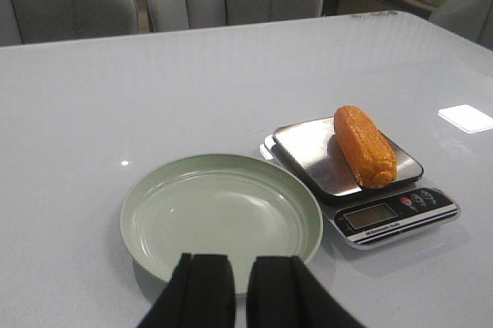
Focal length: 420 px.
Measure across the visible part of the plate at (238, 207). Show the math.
Physical span: about 19.3 cm
Opposite edges: (123, 204), (320, 238)
Span in the image = sqrt((320 - 123)^2 + (238 - 204)^2) = 200 px
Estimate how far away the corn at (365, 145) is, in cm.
43.0
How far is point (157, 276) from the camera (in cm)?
34.9
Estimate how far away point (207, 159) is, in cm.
48.4
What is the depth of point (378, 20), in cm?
100.2
